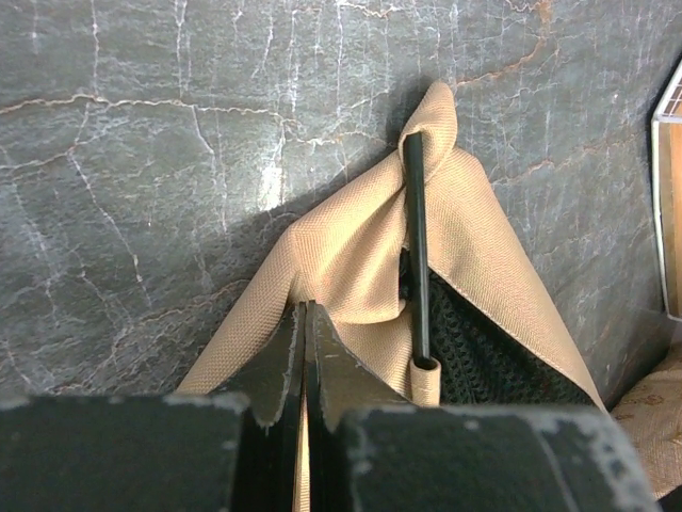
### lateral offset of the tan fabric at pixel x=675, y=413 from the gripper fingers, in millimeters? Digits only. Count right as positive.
319

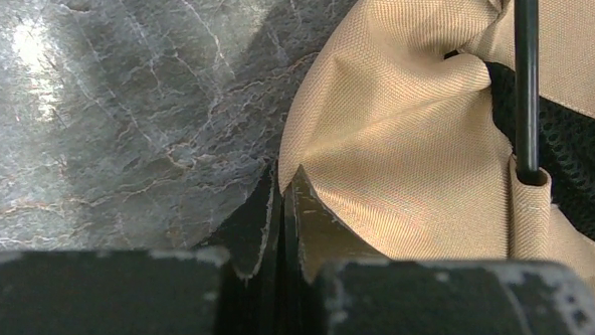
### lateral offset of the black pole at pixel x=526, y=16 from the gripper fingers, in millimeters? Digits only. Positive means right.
72

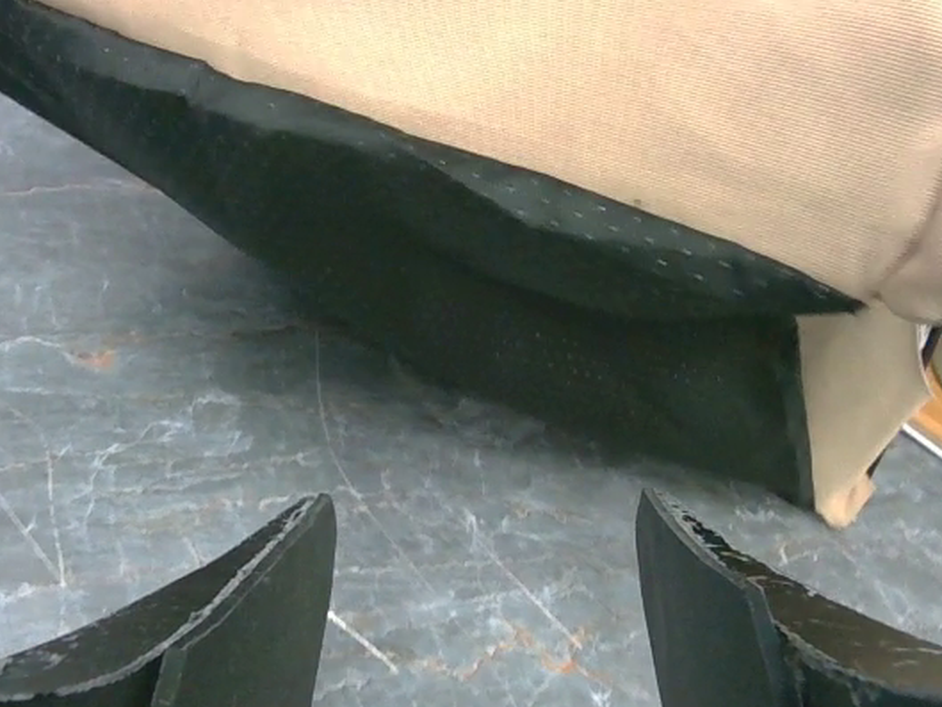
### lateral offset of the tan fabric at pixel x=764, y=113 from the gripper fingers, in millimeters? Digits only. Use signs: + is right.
63

